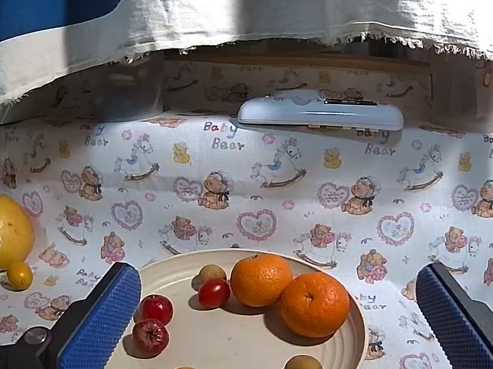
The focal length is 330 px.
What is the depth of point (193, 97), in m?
0.376
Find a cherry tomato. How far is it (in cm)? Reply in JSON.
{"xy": [213, 293], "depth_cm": 24.9}
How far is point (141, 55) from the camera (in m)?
0.212
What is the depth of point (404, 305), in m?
0.271
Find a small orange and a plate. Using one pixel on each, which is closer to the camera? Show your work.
Small orange: pixel (259, 278), depth ≈ 24.0 cm
Plate: pixel (241, 347), depth ≈ 21.1 cm
Comparison: 21.1 < 24.0
Closer to the camera: plate
